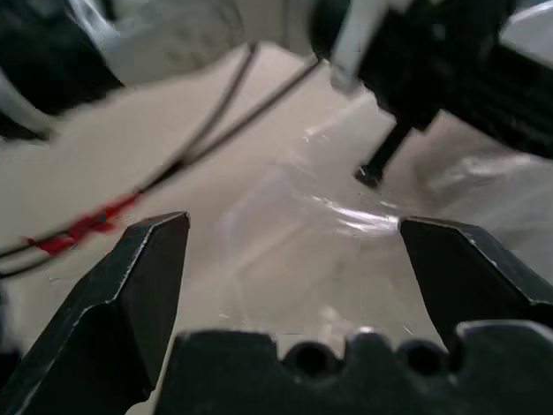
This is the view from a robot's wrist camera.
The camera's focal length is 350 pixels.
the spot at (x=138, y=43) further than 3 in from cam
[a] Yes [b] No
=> [a] Yes
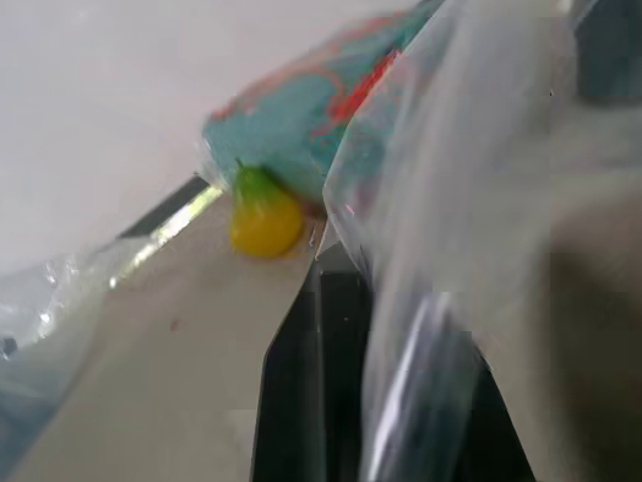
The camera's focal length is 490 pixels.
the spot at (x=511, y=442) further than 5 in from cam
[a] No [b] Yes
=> [a] No
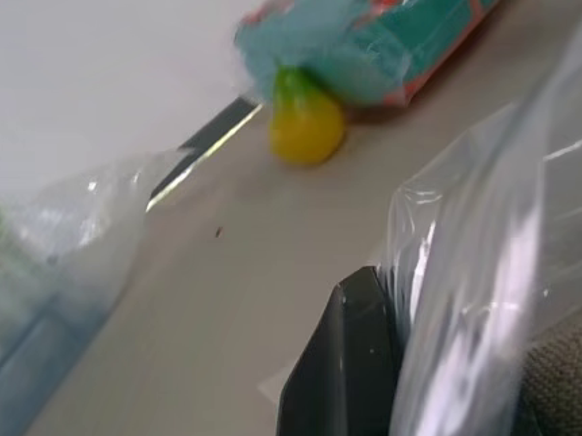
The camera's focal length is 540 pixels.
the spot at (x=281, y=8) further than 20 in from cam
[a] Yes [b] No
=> [b] No
